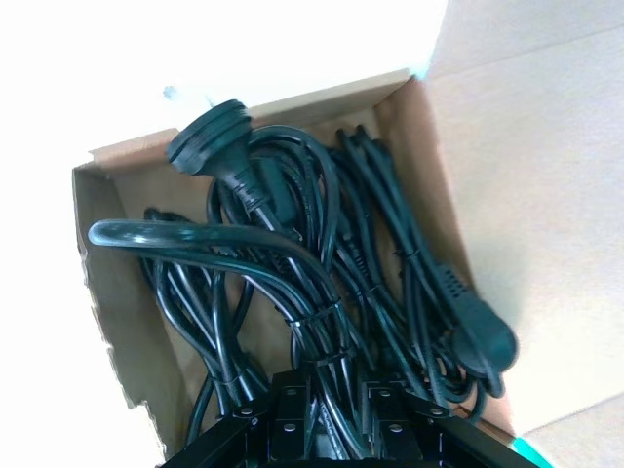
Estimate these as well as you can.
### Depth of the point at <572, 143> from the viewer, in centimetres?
Estimated at 23 centimetres.

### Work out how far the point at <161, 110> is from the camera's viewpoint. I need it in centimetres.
Roughly 23 centimetres from the viewpoint.

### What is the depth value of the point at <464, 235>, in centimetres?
Depth: 23 centimetres.

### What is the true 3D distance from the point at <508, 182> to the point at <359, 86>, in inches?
Straight line: 4 inches.

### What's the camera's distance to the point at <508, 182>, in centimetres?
23 centimetres.

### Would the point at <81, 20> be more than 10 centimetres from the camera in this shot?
yep

